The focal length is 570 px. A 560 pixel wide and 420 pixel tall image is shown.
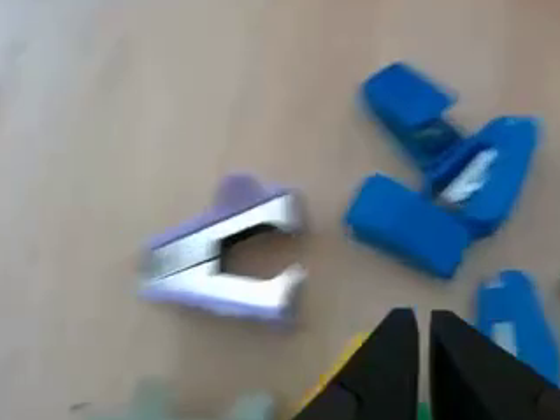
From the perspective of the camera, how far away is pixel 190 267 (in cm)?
18.7

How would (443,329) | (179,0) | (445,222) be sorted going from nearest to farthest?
(443,329) → (445,222) → (179,0)

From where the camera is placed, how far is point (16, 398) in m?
0.202

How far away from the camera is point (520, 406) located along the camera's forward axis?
6.3cm

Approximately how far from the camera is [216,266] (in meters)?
0.187

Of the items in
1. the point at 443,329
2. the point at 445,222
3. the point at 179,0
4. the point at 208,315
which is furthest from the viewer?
the point at 179,0

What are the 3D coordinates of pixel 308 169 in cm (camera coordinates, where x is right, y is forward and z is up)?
(1.1, 20.3, 1.4)

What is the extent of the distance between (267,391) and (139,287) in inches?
2.27

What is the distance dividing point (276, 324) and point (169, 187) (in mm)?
64

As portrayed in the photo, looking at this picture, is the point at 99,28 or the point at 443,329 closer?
the point at 443,329

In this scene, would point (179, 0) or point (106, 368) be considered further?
point (179, 0)

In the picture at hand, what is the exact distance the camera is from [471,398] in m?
0.072

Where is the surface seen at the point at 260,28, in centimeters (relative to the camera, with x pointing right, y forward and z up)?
(-0.6, 22.6, 6.9)

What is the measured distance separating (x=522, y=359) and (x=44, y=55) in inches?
8.31

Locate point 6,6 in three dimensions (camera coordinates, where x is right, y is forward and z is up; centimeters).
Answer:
(-10.9, 25.7, 8.2)

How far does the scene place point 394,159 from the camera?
0.196 m

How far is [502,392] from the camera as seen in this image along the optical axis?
6.7 cm

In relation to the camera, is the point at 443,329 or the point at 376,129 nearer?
the point at 443,329

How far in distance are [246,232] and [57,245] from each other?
75 millimetres

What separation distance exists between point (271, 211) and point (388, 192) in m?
0.037

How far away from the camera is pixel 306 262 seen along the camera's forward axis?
19.2 cm

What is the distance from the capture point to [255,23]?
22.7cm

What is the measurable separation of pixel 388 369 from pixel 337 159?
5.20 inches
